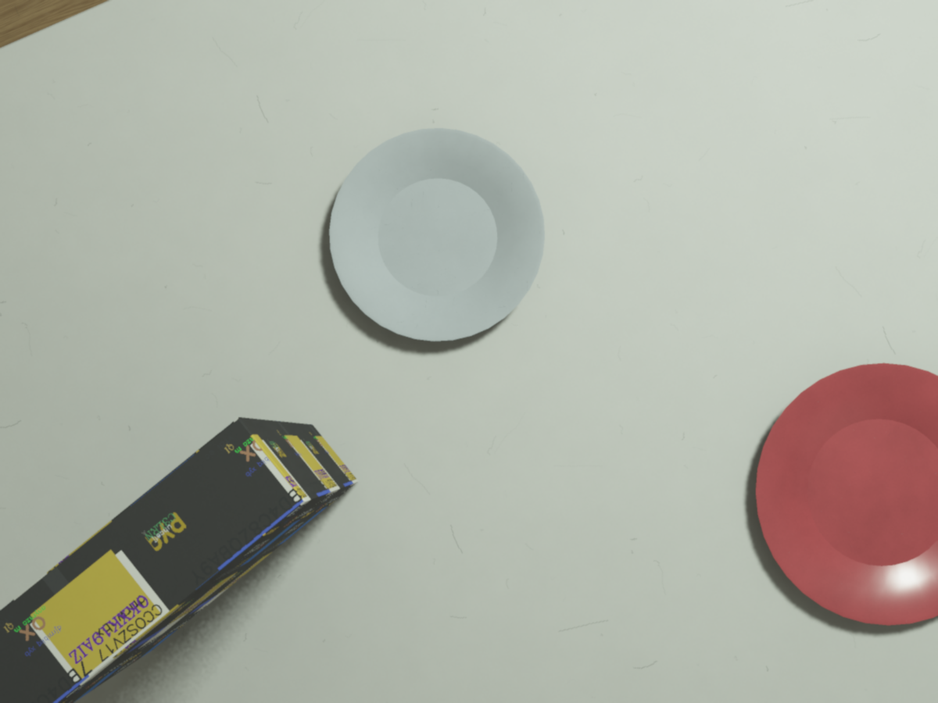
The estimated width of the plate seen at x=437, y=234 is 16.0 cm.
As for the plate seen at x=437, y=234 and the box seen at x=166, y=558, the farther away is the plate.
